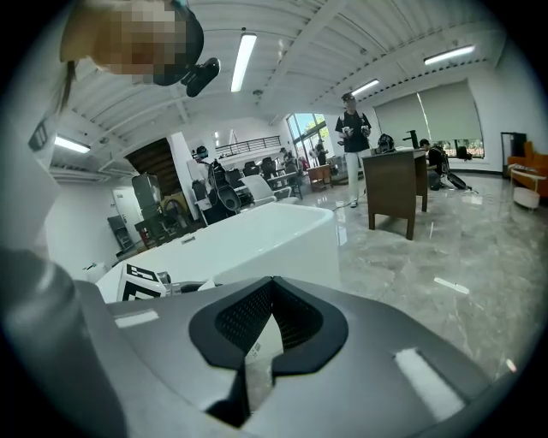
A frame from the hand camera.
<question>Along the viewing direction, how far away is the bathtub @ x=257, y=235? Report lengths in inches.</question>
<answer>38.3 in</answer>
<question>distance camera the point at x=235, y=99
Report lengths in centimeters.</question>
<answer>229.7 cm</answer>
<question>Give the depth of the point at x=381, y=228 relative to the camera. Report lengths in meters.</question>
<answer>1.121 m</answer>
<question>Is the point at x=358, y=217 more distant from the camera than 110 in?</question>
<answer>no</answer>
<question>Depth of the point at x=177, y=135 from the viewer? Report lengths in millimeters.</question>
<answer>2794 mm</answer>
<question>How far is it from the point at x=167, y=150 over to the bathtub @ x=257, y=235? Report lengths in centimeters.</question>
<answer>384.5 cm</answer>
